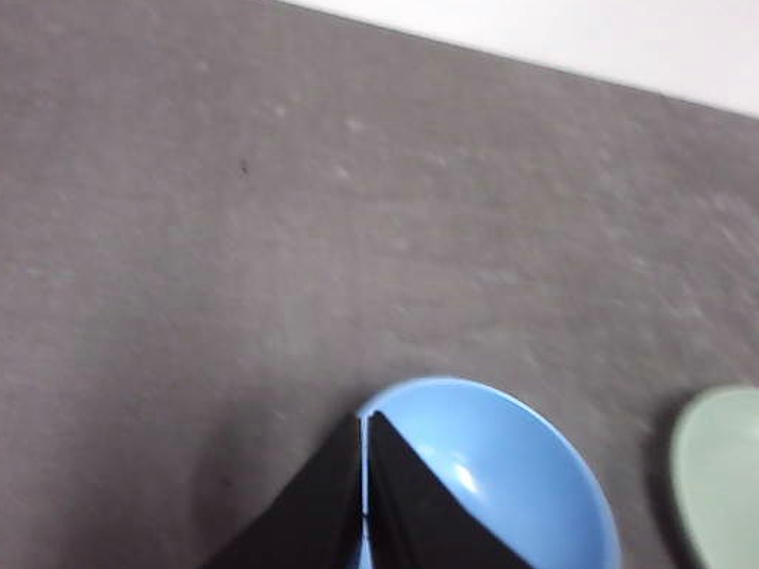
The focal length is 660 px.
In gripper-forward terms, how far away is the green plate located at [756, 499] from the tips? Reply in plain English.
The forward offset of the green plate located at [756, 499] from the gripper's fingertips along the approach axis is 9.3 inches.
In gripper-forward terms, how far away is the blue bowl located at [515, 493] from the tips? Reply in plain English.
The forward offset of the blue bowl located at [515, 493] from the gripper's fingertips along the approach axis is 7.2 inches.
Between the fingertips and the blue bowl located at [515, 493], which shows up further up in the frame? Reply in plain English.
The fingertips are further up in the frame.
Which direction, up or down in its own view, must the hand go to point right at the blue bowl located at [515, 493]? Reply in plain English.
For pointing at the blue bowl located at [515, 493], the required shift in the wrist image is down.
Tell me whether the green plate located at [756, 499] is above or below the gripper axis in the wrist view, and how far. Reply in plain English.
Aligning the fingers with the green plate located at [756, 499], as seen in the wrist camera, takes a vertical move of 8.2 inches down.
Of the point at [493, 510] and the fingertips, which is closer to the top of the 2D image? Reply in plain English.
The fingertips are closer to the top edge than the point at [493, 510].
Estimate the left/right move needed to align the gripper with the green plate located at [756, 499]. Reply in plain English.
With respect to the gripper tips, the lateral displacement of the green plate located at [756, 499] is 9.6 inches right.
